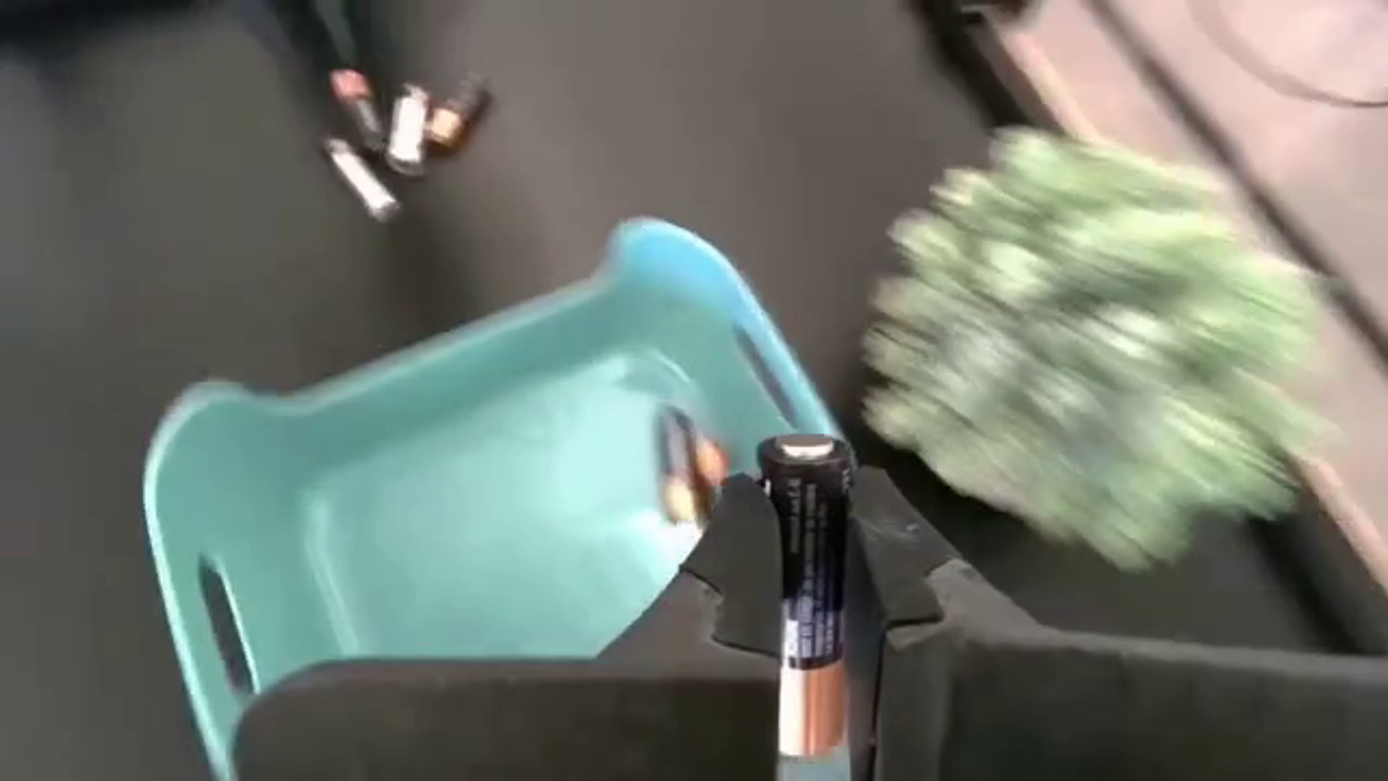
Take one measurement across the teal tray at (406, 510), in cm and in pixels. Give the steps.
Physical span ≈ 21.5 cm
Edges: (164, 607), (800, 367)
Span in pixels = sqrt((800 - 164)^2 + (607 - 367)^2) = 680 px
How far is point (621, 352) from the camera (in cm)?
33.3
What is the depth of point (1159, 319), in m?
0.220
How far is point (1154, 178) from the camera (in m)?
0.249
